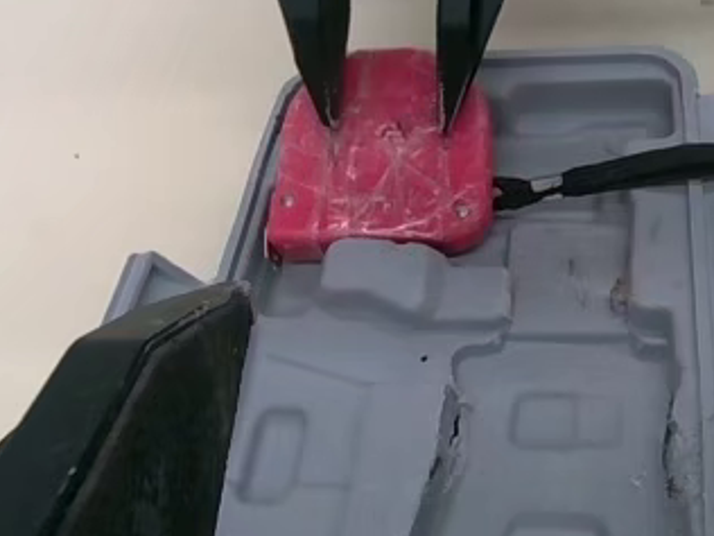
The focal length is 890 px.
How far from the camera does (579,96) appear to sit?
245 millimetres

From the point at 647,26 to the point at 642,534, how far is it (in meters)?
0.167

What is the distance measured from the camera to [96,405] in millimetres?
72

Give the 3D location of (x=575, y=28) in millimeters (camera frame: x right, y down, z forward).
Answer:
(71, -79, 281)

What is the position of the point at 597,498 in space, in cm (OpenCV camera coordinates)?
(5.1, 4.8, 18.4)

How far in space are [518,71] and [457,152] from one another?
3.9 centimetres

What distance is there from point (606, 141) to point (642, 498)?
0.100 meters

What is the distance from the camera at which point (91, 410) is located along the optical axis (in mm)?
71

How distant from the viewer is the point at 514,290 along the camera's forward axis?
0.719 feet

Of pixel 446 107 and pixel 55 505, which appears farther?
pixel 446 107

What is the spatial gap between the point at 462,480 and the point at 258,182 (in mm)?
104

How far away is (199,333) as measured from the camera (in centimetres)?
8.8

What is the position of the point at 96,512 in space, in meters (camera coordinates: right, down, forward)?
(-0.018, 0.017, 0.066)

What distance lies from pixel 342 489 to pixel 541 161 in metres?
0.103

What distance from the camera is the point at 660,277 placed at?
0.201 metres

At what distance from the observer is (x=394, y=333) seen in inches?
8.68

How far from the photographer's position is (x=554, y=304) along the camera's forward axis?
0.213m

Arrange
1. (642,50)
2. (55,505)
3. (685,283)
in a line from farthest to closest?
1. (642,50)
2. (685,283)
3. (55,505)

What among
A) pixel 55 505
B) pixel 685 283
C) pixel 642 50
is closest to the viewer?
pixel 55 505

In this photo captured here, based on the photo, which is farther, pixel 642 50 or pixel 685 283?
pixel 642 50

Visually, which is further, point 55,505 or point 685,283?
point 685,283

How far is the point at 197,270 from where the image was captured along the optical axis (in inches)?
10.66

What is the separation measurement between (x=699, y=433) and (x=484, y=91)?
0.119 metres
